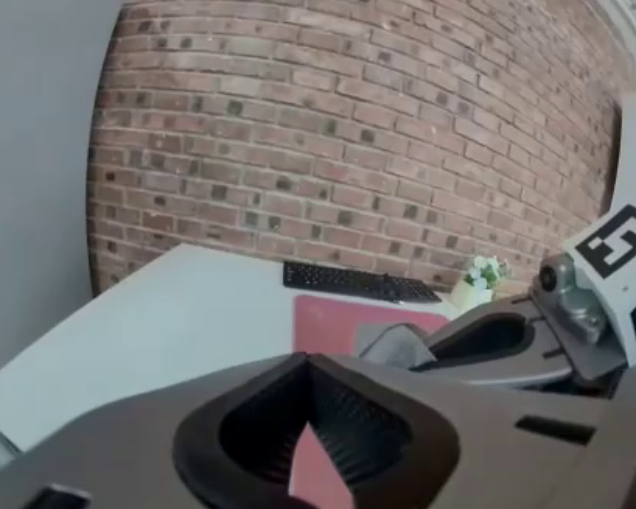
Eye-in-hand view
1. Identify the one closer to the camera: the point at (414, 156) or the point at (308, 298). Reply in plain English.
The point at (308, 298) sits closer.
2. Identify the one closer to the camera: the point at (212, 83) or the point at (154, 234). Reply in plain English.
The point at (212, 83) sits closer.
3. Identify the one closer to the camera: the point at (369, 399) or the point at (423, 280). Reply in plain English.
The point at (369, 399) sits closer.
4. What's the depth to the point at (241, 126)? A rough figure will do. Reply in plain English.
I'd say 54 centimeters.
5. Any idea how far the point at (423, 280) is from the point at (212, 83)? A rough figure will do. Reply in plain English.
I'd say 87 centimeters.
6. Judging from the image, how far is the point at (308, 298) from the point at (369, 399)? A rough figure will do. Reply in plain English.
I'd say 45 centimeters.
